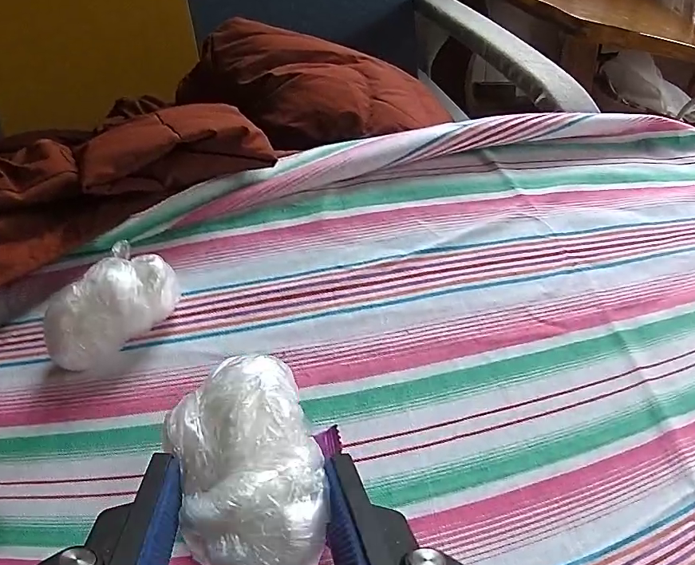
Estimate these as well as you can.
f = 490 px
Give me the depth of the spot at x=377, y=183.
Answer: 32.4 cm.
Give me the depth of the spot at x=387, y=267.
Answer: 27.2 cm.
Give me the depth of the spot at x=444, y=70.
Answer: 115.1 cm.
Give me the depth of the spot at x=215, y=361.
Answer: 22.8 cm.
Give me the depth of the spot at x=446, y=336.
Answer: 24.2 cm.
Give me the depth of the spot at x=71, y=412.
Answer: 20.2 cm.
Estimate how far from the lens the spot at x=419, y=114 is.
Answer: 48.7 cm.
